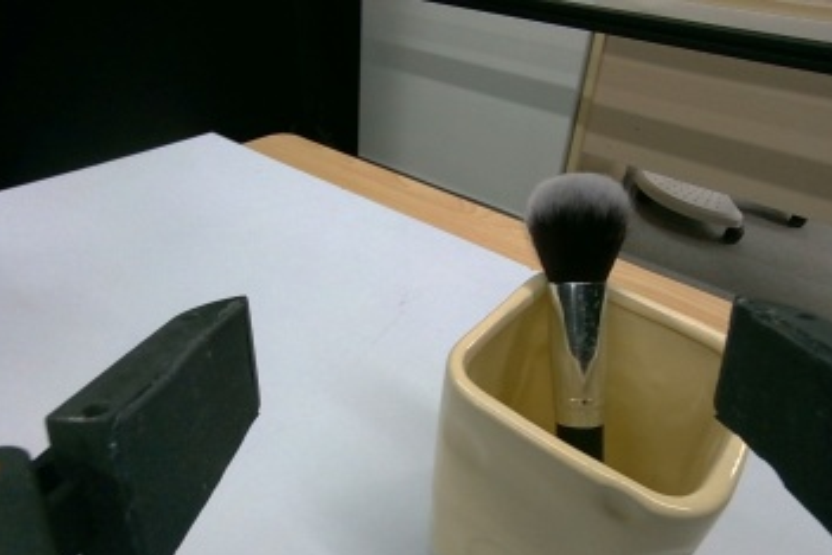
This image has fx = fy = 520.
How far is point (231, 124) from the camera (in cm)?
127.3
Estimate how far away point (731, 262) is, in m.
1.548
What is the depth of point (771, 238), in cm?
168.1
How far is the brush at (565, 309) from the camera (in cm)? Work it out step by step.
True size ≈ 8.8 cm
Edge pixels: (554, 418), (581, 173)
Apparent size = √((581 - 554)² + (418 - 173)²) = 246 px
Depth = focal length × true size / apparent size = 520 × 8.8 / 246 = 18.6 cm
